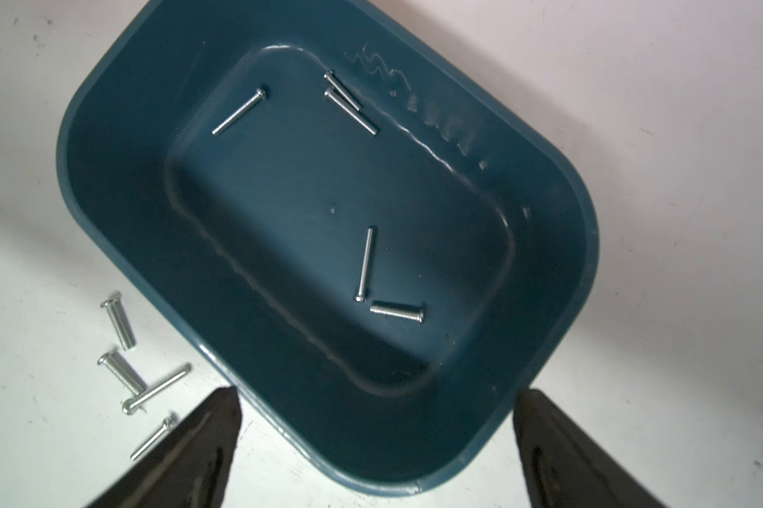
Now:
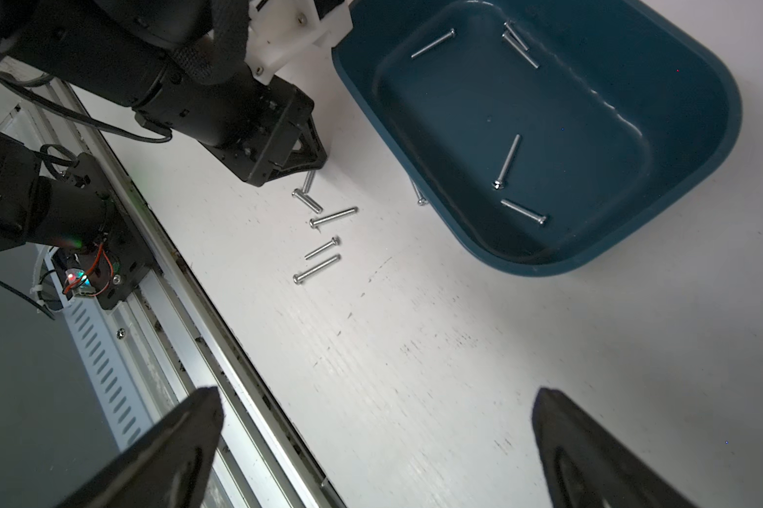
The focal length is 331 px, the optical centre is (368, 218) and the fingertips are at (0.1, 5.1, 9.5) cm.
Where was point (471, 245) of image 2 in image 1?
[333, 472]
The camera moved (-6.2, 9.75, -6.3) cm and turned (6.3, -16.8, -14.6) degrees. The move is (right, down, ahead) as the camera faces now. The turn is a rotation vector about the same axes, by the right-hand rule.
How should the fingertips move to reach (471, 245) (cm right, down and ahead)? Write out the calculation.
Same point in image 1: (333, 472)
Lens distortion: small
With the camera's turn undone = (333, 472) rotated by (-6.3, 16.8, 14.6) degrees = (358, 523)
Shift in y = 523 - 245 = 278 px
Pixels from centre = 523 - 218 = 305 px
Depth = (focal length * move down - pixels from centre * move ahead) / shift = (331 * 9.75 - 305 * (-6.3)) / 278 = (3227.25 - (-1921.5)) / 278 = 5148.75 / 278 = 18.5 cm
Right of the camera = (x - centre x) * depth / focal length = (471 - 368) * 18.5 / 331 = 5.8 cm
Down from the camera = (y - centre y) * depth / focal length = (245 - 218) * 18.5 / 331 = 1.5 cm
From the fingertips = (right, down, depth) - fingertips = (5.8, 1.5, 18.5) - (0.1, 5.1, 9.5) = (5.7, -3.6, 9.0) cm
If I closed now, would that point be between the fingertips? no
